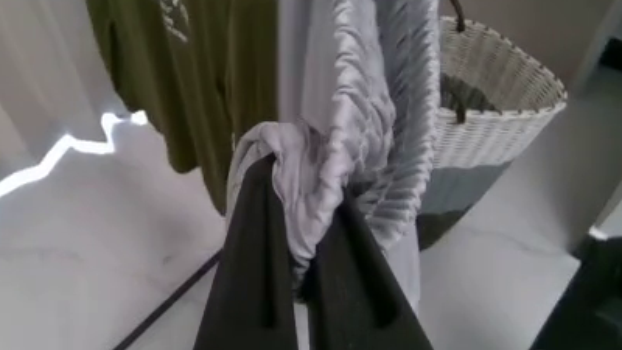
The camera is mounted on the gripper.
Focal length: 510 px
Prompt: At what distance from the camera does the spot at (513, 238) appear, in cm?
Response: ~130.5cm.

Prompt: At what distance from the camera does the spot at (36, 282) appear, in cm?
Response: ~114.7cm.

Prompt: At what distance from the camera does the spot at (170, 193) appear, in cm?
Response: ~133.6cm.

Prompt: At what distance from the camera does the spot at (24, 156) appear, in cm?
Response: ~132.6cm.

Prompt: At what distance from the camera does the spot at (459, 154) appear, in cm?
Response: ~100.8cm.

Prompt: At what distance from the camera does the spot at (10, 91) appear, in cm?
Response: ~120.3cm.

